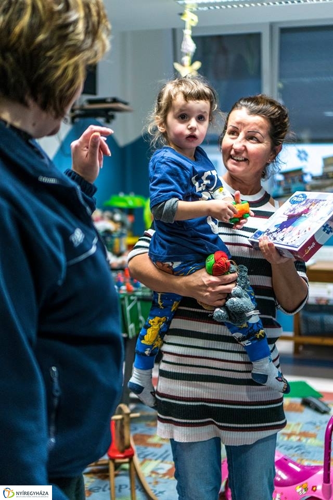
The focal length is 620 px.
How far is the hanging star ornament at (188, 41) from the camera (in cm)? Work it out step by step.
Opposite edges: (186, 4), (191, 75)
Real size ~ 34.0 cm
Apparent size = sqrt((191 - 186)**2 + (75 - 4)**2) = 71 px
Depth = focal length * real size / apparent size = 620 * 34.0 / 71 = 296.9 cm
